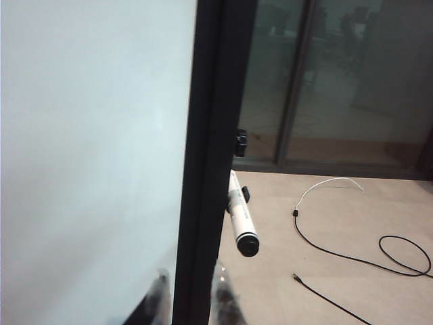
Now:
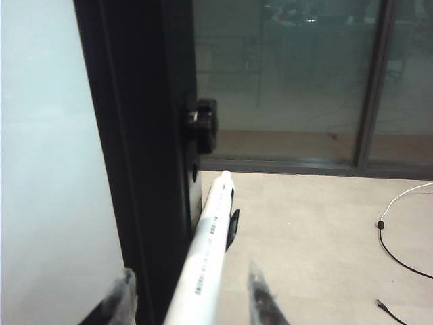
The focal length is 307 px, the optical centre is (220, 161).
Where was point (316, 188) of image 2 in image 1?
[243, 182]
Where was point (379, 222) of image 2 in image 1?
[295, 211]
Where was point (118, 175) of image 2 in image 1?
[194, 165]
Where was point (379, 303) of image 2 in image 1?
[295, 276]
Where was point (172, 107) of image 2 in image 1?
[235, 133]
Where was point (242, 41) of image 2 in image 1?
hidden
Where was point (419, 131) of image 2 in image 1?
[326, 135]
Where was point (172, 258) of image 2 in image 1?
[218, 211]
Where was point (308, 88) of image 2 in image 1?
hidden
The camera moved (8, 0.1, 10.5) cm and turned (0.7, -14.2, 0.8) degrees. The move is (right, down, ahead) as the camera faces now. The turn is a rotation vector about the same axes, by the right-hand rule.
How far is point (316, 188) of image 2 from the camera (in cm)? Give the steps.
In image 1: (243, 182)
Lens distortion: small
Corrected for the turn = (243, 182) rotated by (-0.7, 14.2, -0.8) degrees = (323, 186)
Disparity in x = 323 − 316 = 7 px, too small to triangulate
Depth ≈ 175.2 cm
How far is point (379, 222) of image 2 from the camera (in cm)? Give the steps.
In image 1: (295, 211)
Lens distortion: small
Corrected for the turn = (295, 211) rotated by (-0.7, 14.2, -0.8) degrees = (384, 218)
Disparity in x = 384 − 379 = 5 px, too small to triangulate
Depth ≈ 145.6 cm
